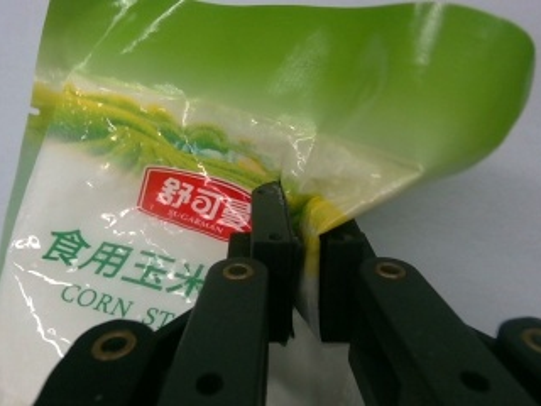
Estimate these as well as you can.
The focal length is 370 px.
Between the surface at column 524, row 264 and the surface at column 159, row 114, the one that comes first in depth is the surface at column 524, row 264.
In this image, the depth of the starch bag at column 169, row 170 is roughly 12.9 cm.
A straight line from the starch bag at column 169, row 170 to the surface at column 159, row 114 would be 2.6 cm long.
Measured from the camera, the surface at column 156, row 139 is 13.7 cm away.
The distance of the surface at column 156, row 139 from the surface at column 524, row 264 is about 12.6 cm.
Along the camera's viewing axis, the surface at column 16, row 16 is 18.5 cm out.
